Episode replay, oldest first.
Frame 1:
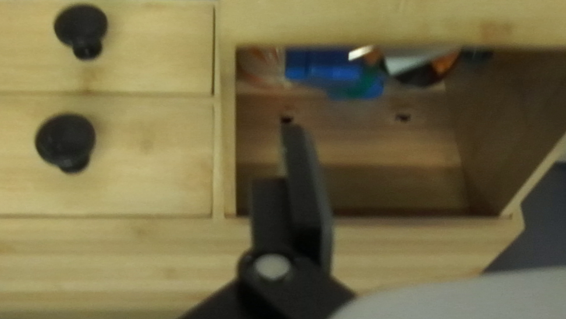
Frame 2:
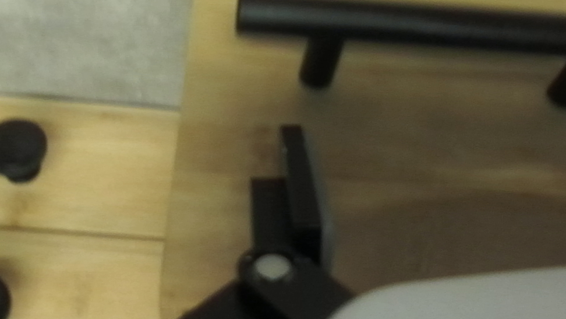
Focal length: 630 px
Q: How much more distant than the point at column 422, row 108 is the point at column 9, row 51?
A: Depth difference is 11.0 cm.
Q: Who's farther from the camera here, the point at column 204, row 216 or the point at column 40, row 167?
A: I'd go with the point at column 40, row 167.
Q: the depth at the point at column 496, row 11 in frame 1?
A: 24.5 cm or so.
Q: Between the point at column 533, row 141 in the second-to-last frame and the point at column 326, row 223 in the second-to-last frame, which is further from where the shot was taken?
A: The point at column 533, row 141 in the second-to-last frame lies farther out.
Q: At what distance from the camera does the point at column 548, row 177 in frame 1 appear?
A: Approximately 69.1 cm.
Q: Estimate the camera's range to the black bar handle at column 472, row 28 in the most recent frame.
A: It's roughly 17.0 cm from the lens.
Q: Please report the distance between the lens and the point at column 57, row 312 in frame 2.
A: 28.0 cm or so.
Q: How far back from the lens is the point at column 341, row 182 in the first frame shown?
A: It's roughly 40.4 cm from the lens.
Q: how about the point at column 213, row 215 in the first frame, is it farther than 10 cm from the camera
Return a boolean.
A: true
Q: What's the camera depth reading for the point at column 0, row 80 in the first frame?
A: About 36.4 cm from the camera.
